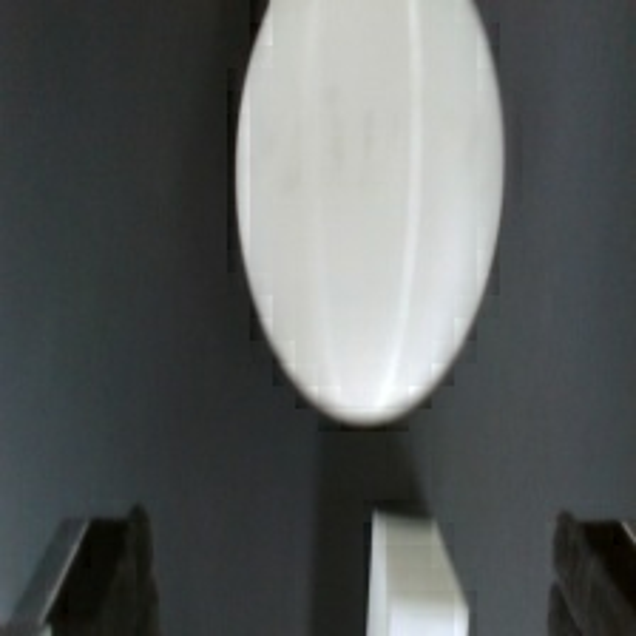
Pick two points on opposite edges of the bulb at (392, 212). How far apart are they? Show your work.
Actual span ~ 5.5 cm
Opposite edges: (237, 212), (501, 212)
Span in pixels = 501 - 237 = 264 px
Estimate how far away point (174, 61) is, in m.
0.132
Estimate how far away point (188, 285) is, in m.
0.138
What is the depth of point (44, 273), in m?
0.136
